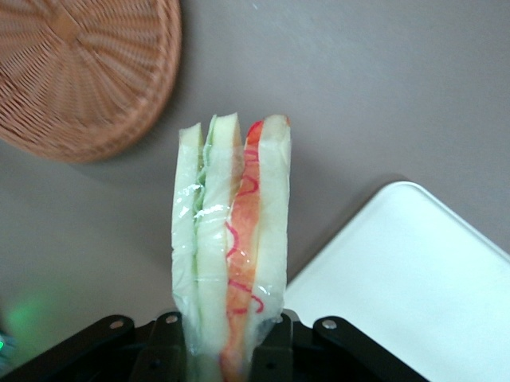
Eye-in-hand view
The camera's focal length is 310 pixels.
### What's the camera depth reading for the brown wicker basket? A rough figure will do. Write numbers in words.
fourteen inches

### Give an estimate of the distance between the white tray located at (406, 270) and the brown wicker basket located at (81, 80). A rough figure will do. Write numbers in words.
nineteen inches

